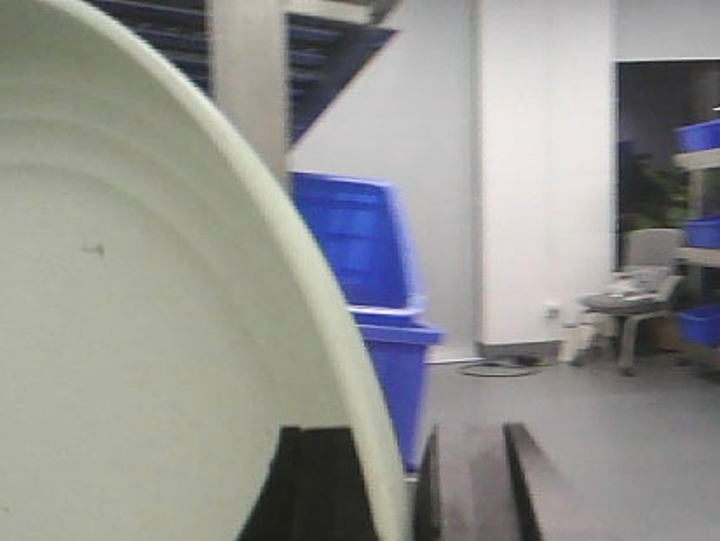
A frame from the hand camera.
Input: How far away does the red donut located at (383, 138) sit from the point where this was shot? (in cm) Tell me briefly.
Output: I can't spot any red donut.
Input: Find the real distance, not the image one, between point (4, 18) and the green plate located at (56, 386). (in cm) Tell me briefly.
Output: ~6.6 centimeters
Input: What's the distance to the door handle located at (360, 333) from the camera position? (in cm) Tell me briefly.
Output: I don't see the door handle anywhere in the frame.
